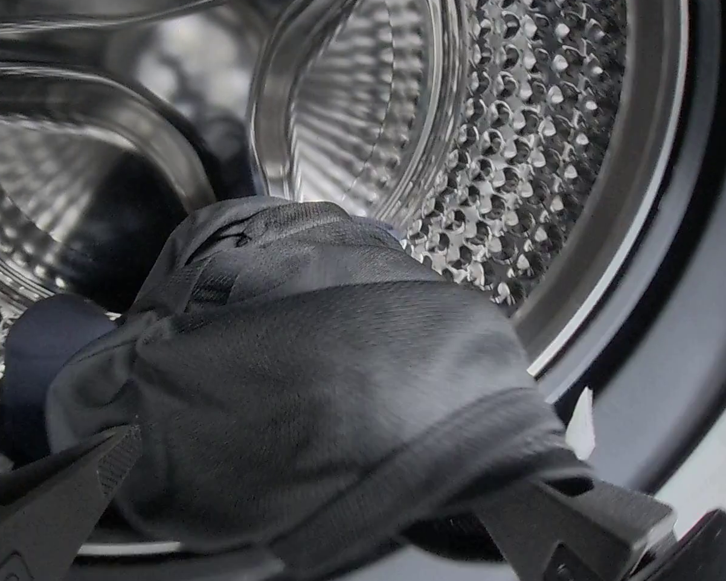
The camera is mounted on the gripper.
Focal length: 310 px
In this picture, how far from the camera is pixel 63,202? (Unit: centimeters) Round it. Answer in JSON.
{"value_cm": 16}
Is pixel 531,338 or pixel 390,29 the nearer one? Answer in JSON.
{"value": "pixel 531,338"}
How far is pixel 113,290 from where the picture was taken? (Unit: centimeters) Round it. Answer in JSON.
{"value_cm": 23}
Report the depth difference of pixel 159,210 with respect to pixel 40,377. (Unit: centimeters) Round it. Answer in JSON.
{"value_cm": 10}
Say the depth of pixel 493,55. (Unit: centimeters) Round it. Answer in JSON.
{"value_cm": 23}
